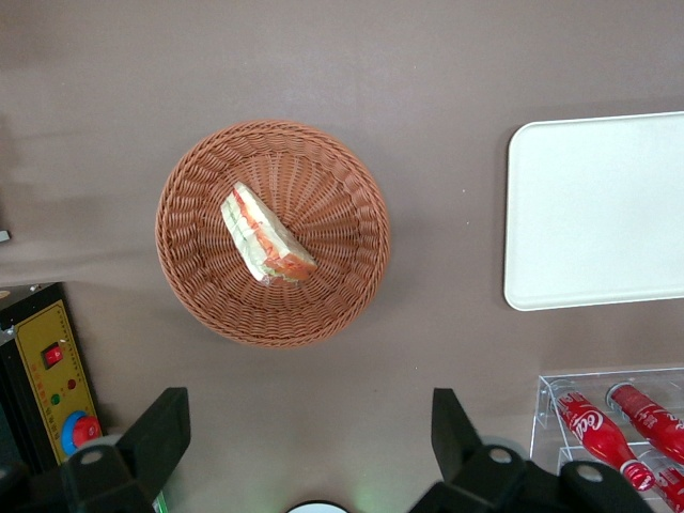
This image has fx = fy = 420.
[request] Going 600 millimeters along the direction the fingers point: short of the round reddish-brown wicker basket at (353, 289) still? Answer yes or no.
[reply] no
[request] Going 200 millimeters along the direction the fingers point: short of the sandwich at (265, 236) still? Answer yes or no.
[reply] yes
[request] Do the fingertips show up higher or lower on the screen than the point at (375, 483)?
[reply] The fingertips are higher in the picture.
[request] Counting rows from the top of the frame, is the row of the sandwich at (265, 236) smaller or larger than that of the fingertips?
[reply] The row number is smaller for the sandwich at (265, 236).
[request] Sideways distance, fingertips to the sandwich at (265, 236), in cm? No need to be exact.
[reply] Something like 8 centimeters left.
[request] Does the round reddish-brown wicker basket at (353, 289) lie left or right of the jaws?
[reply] Right, as far as I can tell.
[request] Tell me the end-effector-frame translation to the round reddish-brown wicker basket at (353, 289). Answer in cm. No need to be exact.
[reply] The gripper should go 3 centimeters right, 5 centimeters down and 39 centimeters forward.
